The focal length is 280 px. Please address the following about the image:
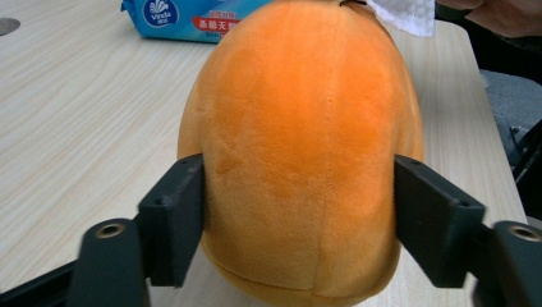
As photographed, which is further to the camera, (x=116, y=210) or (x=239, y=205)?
(x=116, y=210)

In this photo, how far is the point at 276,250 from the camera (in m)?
0.077

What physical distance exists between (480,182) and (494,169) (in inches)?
0.85

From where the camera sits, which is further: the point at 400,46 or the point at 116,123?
the point at 400,46

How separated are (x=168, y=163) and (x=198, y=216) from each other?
125 mm

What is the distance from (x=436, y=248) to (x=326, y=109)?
4.6 centimetres

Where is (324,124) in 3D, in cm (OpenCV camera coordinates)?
(1.4, -0.8, 7.5)

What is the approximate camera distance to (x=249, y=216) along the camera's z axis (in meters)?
0.078

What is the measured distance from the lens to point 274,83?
0.254ft

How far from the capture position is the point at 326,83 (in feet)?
0.251

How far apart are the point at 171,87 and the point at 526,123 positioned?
63.00 inches

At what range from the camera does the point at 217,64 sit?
89mm

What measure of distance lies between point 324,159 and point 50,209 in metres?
0.180

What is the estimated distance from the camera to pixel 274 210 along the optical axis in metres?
0.076

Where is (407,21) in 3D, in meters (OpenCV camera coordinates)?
(0.064, -0.063, 0.131)

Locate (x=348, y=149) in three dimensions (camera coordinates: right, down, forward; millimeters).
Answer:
(21, -1, 75)

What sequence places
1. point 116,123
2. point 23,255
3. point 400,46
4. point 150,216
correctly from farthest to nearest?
point 400,46
point 116,123
point 23,255
point 150,216

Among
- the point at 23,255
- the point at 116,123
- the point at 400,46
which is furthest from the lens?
the point at 400,46

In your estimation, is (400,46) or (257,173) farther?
(400,46)

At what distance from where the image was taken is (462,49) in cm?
33.0

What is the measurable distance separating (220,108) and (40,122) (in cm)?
21.2

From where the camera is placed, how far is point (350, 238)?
0.248 ft

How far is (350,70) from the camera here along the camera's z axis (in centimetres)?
7.9
